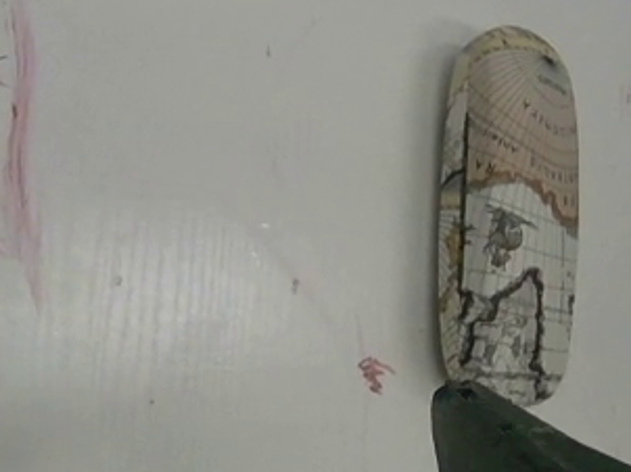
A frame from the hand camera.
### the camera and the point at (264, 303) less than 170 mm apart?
no

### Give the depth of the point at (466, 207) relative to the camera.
approximately 333 mm

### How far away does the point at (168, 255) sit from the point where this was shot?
approximately 279 mm

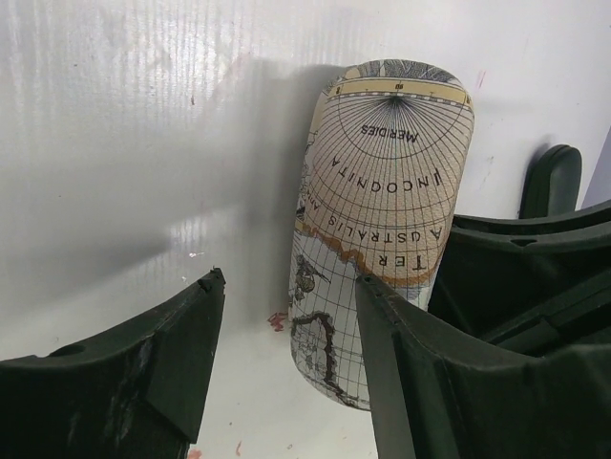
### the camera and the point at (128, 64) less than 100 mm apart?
no

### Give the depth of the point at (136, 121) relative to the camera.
approximately 136 mm

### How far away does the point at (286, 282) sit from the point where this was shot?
approximately 214 mm

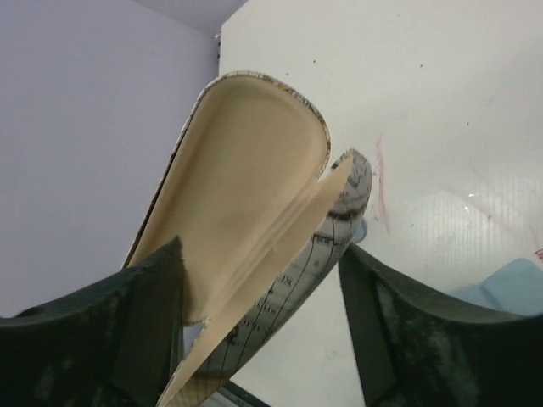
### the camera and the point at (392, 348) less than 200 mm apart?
yes

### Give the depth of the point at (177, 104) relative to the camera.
approximately 709 mm

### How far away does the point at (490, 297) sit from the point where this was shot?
approximately 279 mm

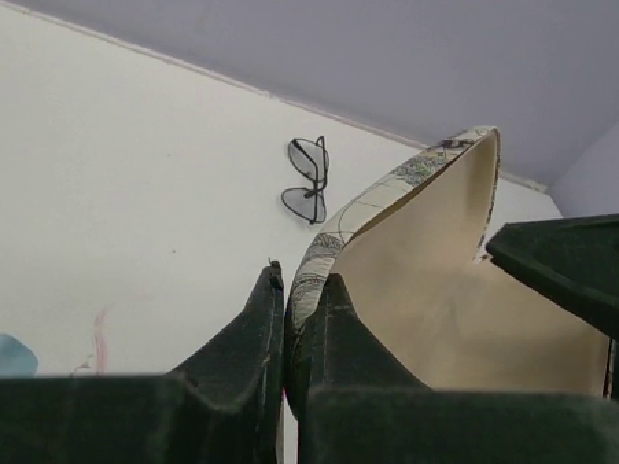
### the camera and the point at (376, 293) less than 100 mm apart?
no

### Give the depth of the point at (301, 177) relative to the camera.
approximately 597 mm

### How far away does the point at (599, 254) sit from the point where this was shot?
approximately 150 mm

